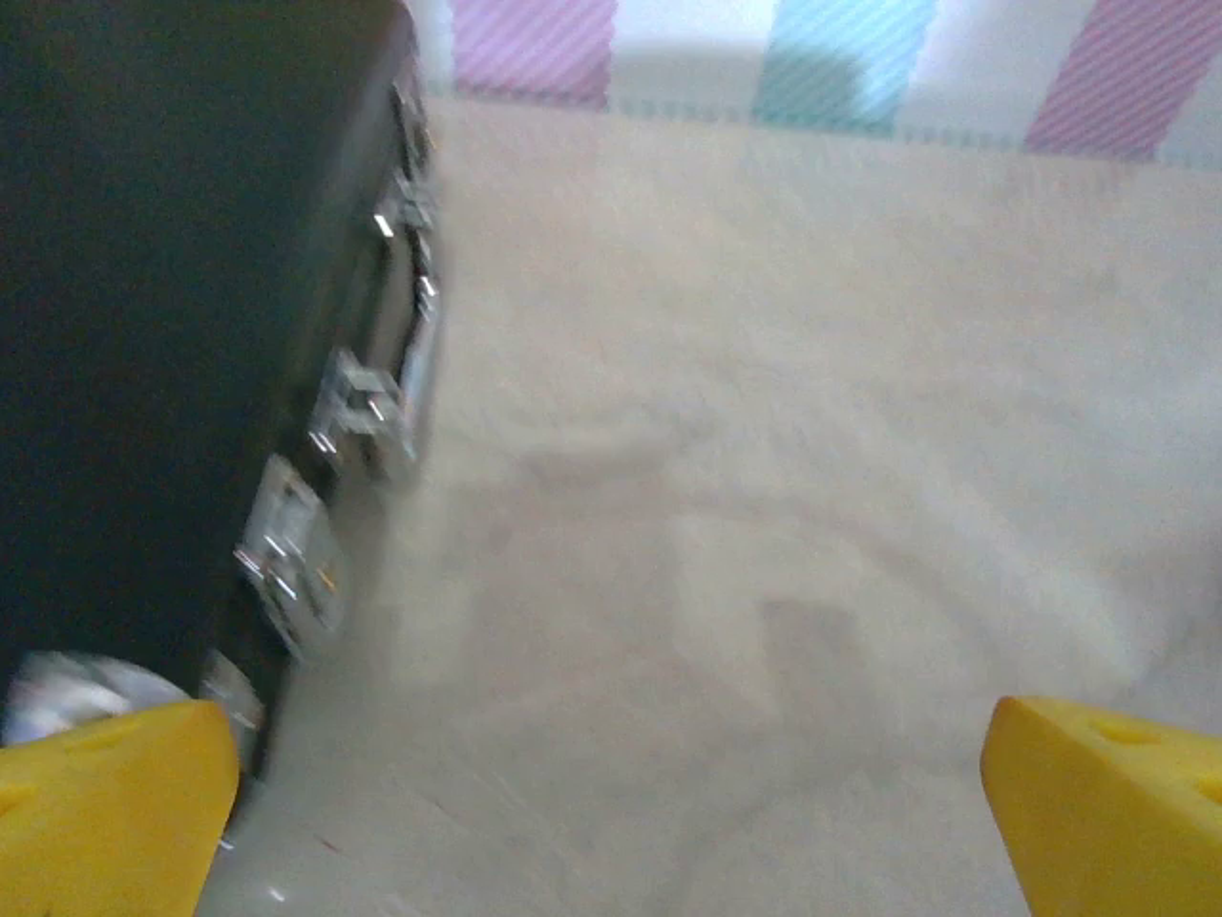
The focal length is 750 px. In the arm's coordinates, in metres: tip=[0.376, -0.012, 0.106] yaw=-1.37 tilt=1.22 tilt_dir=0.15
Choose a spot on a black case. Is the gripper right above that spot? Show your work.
Black case: pixel (174, 325)
Where the gripper would land: below the image
Gap right in the image ≈ -0.089 m
Gap up in the image ≈ 0.091 m
Image right, in the arm's axes = (cos(yaw), sin(yaw)) = (cos(-1.37), sin(-1.37)) = (0.199, -0.980)
Image up, in the arm's axes = (-sin(yaw), cos(yaw)) = (0.980, 0.199)
Move = gap right × image right + gap up × image up = -0.089 × (0.199, -0.980) + 0.091 × (0.980, 0.199) = (0.071, 0.105) m
New position = tip + move = (0.376, -0.012) + (0.071, 0.105) = (0.447, 0.093) m
Length of the move = √(0.071² + 0.105²) = 0.127 m
Lined up (within 0.02 m)? 0.127 ≥ 0.02, so no
